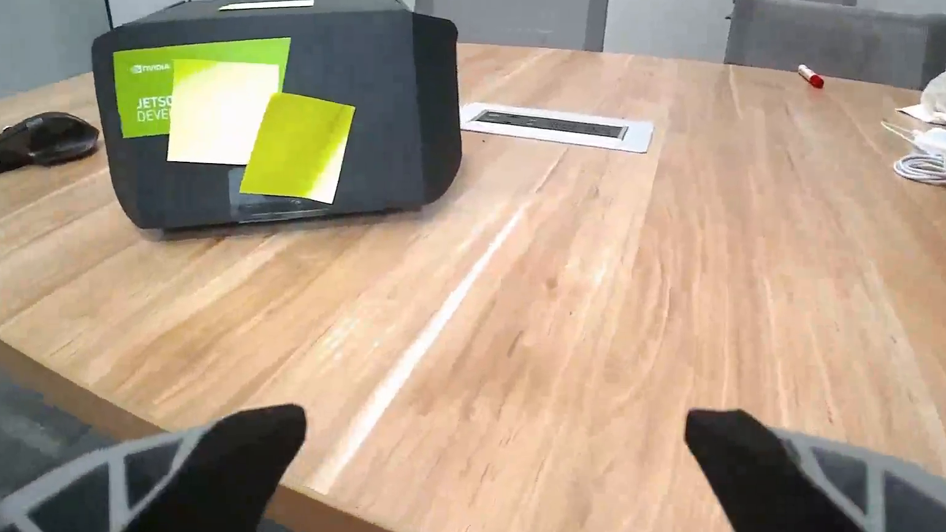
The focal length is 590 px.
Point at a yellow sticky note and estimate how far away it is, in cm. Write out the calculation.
Pixel: (301, 140)
Edge pixels: (286, 195), (308, 97)
Size in the image = √((308 − 286)² + (195 − 97)²) = 100 px
Real size ≈ 7.6 cm
Depth = focal length × real size ÷ size in the image = 590 × 7.6 ÷ 100 = 44.8 cm
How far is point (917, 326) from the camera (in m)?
0.365
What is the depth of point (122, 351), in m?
0.328
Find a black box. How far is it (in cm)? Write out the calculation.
Pixel: (362, 51)
Edge pixels: (101, 120), (457, 95)
Size in the image = √((457 − 101)² + (120 − 95)²) = 357 px
Real size ≈ 27.8 cm
Depth = focal length × real size ÷ size in the image = 590 × 27.8 ÷ 357 = 45.9 cm
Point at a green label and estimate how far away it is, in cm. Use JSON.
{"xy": [143, 72], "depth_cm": 41.3}
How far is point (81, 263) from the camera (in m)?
0.415
